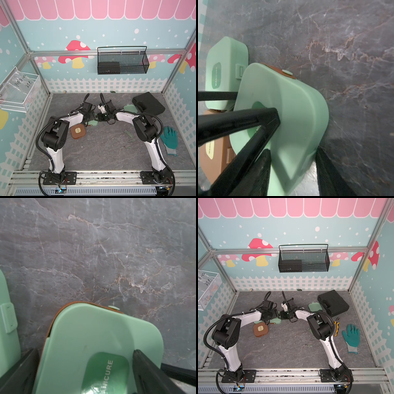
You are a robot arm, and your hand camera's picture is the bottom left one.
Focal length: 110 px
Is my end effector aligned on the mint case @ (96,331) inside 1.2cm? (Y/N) N
